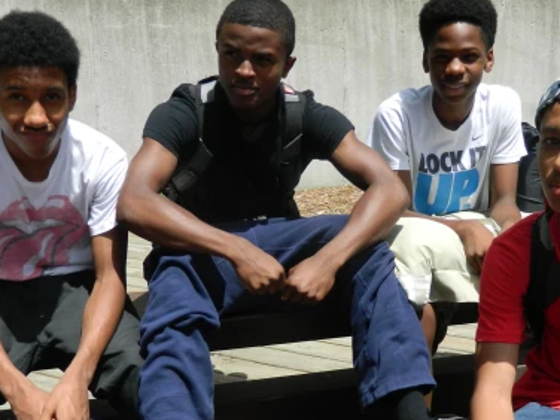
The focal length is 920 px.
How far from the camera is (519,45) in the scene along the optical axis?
9181mm

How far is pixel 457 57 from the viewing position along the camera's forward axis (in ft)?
12.1

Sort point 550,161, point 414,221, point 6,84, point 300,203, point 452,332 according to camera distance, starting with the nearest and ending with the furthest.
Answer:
1. point 550,161
2. point 6,84
3. point 414,221
4. point 452,332
5. point 300,203

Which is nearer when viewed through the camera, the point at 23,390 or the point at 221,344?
the point at 23,390

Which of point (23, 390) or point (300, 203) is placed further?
point (300, 203)

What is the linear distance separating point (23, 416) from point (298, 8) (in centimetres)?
644

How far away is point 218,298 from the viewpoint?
3.00m

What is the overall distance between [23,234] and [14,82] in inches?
19.1

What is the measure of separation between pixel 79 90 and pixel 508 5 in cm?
424

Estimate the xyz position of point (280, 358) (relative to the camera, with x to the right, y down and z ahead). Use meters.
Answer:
(0.00, 0.76, 4.70)

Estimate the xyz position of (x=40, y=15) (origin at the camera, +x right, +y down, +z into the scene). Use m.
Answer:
(-0.74, -0.60, 2.90)

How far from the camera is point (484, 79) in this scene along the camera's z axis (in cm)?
905

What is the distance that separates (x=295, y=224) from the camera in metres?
3.14

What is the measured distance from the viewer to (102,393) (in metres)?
2.79

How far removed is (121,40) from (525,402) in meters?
6.22

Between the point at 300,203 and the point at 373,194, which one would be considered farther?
the point at 300,203

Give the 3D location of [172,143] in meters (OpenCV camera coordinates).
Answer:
(-0.37, -0.22, 3.16)

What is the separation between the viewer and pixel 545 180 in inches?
88.6

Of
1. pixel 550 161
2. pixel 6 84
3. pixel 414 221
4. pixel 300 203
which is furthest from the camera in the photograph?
pixel 300 203

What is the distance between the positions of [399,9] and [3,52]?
6.36 m

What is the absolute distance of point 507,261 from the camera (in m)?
2.36

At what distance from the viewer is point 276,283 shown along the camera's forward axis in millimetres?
2900

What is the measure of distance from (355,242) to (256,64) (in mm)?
710
